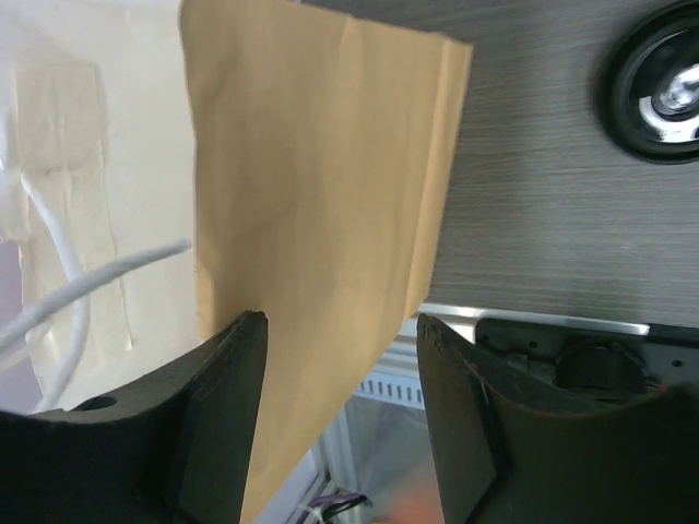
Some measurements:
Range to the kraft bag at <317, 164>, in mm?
Around 162 mm.
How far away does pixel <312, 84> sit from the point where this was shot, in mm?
Roughly 150 mm.
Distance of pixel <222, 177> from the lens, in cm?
It's 12.1 cm away.
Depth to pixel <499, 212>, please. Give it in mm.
Maybe 346 mm.
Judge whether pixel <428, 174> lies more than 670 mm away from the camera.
No.
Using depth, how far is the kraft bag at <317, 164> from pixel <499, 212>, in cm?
I get 22.7 cm.
